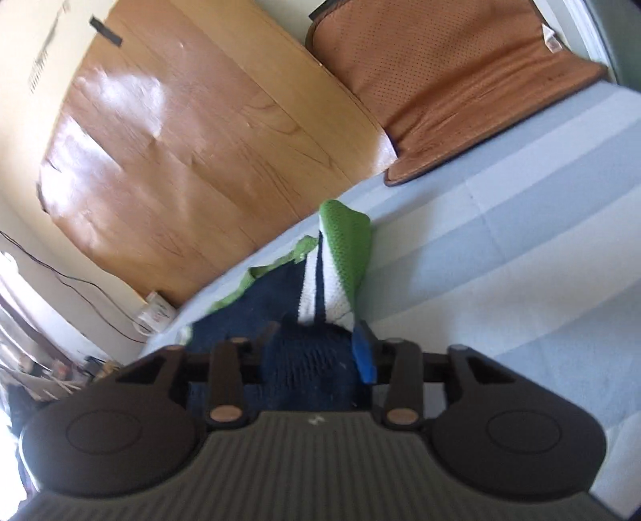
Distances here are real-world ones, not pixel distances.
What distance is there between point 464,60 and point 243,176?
408 millimetres

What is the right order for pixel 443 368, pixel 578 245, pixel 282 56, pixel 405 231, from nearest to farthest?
pixel 443 368 → pixel 578 245 → pixel 405 231 → pixel 282 56

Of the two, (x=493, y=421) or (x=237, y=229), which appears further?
(x=237, y=229)

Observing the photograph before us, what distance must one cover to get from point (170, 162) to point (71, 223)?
0.447m

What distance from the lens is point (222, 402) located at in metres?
0.061

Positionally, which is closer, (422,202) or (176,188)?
(422,202)

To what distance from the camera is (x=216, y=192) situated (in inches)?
20.88

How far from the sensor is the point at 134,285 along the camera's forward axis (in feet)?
2.425

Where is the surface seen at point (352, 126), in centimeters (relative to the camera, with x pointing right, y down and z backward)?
(4.9, -20.2, -41.7)

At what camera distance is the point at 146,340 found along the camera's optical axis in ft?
2.631

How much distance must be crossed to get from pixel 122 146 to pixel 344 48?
0.461 m

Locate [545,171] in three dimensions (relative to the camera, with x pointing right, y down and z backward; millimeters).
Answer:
(181, -73, -184)

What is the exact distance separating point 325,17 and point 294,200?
12.36 inches

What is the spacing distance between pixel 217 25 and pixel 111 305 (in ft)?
2.700

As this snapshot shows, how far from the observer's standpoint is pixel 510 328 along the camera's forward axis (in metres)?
0.143

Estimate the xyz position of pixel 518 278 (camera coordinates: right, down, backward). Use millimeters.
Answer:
(123, 10, -157)

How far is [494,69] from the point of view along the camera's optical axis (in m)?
0.302

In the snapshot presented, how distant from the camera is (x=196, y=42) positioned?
1.145 feet

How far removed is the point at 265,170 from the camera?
19.55 inches

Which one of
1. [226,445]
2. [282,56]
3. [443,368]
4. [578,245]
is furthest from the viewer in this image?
[282,56]

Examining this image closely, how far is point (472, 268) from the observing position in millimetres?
190

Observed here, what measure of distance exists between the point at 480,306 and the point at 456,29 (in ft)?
1.206
